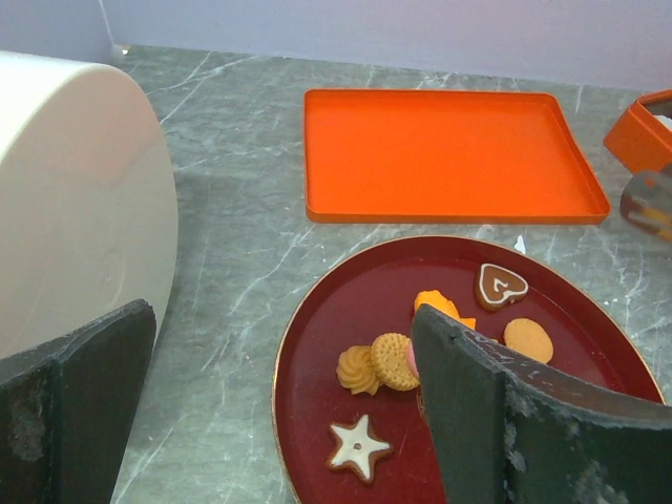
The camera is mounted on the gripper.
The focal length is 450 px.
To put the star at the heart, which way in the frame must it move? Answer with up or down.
up
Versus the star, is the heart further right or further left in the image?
right
